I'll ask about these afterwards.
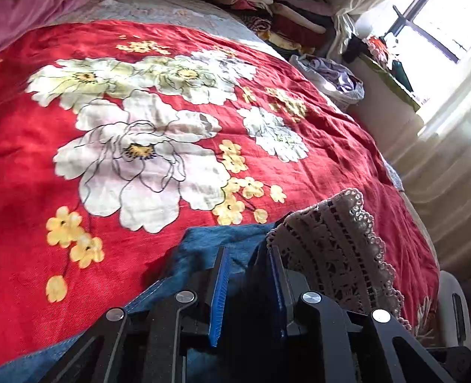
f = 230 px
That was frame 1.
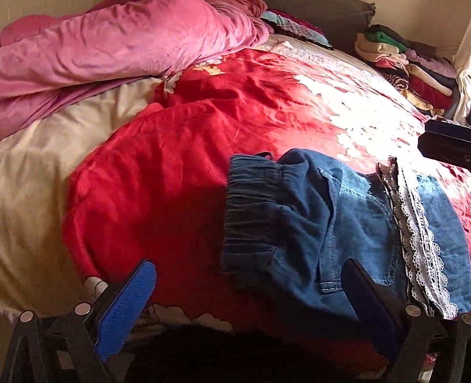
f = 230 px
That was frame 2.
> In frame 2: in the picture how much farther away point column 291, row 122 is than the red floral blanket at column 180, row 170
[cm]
About 10.9cm further away.
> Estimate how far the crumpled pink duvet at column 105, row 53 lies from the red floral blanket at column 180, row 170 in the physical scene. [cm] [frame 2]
I'd say 24.8cm.
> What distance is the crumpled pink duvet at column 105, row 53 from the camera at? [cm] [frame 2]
The depth is 26.3cm.
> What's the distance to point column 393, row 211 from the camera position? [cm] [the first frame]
Roughly 32.7cm.
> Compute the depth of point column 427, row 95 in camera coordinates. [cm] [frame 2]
About 126.1cm from the camera.
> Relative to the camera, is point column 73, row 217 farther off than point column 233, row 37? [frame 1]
no
